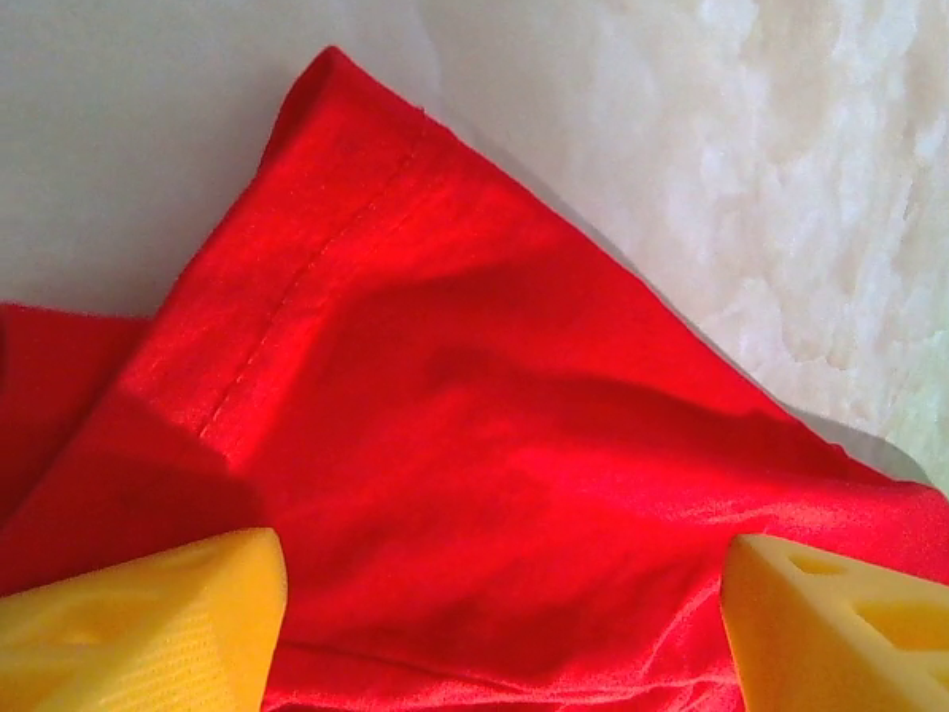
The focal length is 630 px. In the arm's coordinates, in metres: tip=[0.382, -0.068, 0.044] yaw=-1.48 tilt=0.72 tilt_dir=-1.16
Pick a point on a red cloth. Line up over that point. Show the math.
Red cloth: pixel (503, 464)
Going straight down, the gripper lands at: (420, 505)
Offset right in the image ≈ 0.017 m
Offset up in the image ≈ 0.003 m
Image right, in the arm's axes = (cos(yaw), sin(yaw)) = (cos(-1.48), sin(-1.48)) = (0.091, -0.996)
Image up, in the arm's axes = (-sin(yaw), cos(yaw)) = (0.996, 0.091)
Move = offset right · image right + offset up · image up = 0.017 · (0.091, -0.996) + 0.003 · (0.996, 0.091) = (0.005, -0.017) m
New position = tip + move = (0.382, -0.068) + (0.005, -0.017) = (0.387, -0.085) m
Distance to move = √(0.005² + (-0.017)²) = 0.018 m
Lined up before the move (within 0.02 m)? 0.018 < 0.02, so yes
